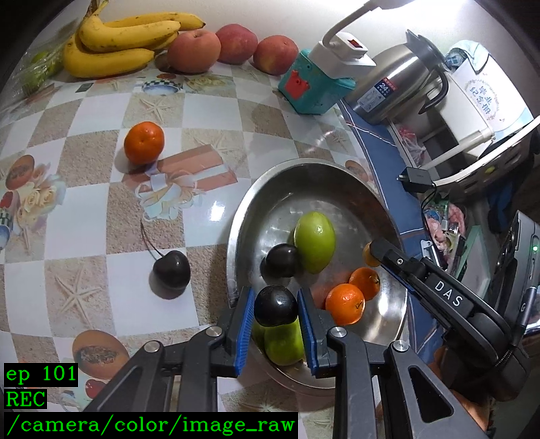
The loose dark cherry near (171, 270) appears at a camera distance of 12.6 cm.
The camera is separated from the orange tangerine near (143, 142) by 12.7 cm.
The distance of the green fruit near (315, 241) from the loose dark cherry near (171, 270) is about 11.4 cm.
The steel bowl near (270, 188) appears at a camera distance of 17.3 cm.
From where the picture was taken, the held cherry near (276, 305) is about 11.1 cm away.
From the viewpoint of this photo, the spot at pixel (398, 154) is 42.6 cm away.
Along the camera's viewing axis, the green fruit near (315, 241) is 17.0 cm out.
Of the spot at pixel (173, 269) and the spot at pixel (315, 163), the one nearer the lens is the spot at pixel (173, 269).
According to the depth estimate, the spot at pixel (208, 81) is 20.8 cm from the camera.
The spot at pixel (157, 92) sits 16.8 cm from the camera.
